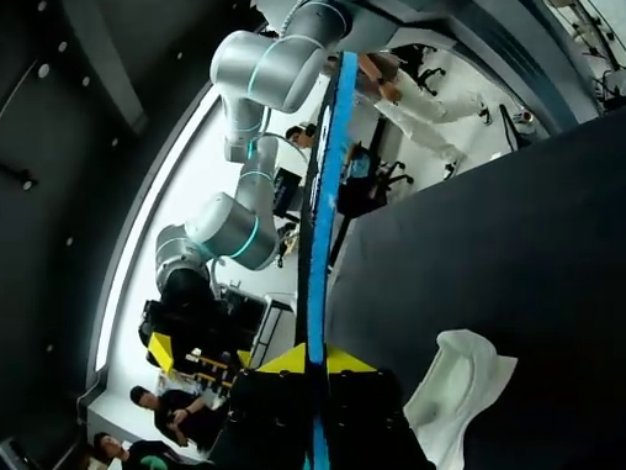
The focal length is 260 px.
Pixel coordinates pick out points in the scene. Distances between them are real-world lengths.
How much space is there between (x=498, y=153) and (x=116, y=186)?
3753 mm

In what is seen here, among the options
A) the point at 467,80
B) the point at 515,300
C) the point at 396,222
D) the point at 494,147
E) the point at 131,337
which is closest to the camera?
the point at 515,300

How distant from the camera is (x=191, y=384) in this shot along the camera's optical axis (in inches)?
107.48

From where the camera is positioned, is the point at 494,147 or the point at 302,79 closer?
the point at 302,79

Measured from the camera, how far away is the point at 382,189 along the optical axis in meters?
2.71

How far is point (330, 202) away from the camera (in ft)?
0.28

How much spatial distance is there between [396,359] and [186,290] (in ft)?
1.38

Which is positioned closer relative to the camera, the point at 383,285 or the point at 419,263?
the point at 419,263

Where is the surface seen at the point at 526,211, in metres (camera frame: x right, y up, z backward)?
(0.339, 0.041, -0.310)

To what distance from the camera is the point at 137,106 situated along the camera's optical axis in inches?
83.00

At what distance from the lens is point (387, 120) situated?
386.5 cm

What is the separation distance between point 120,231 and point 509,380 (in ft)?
10.92

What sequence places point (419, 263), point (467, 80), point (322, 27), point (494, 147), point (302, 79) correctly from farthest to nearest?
point (467, 80), point (494, 147), point (419, 263), point (322, 27), point (302, 79)

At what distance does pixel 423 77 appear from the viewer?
2675 mm

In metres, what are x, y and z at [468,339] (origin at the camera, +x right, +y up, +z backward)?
(0.181, -0.120, -0.245)

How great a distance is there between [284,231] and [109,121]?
8.336 ft

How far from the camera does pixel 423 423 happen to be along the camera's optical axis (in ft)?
0.76

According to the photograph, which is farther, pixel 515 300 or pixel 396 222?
pixel 396 222

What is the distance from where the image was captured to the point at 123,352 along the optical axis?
2560 mm

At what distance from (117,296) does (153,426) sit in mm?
1966

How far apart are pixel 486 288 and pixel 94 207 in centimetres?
354.0

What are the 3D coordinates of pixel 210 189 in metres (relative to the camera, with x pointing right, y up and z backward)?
(-1.308, 0.587, -3.104)

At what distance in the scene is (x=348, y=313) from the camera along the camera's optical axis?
2.590ft
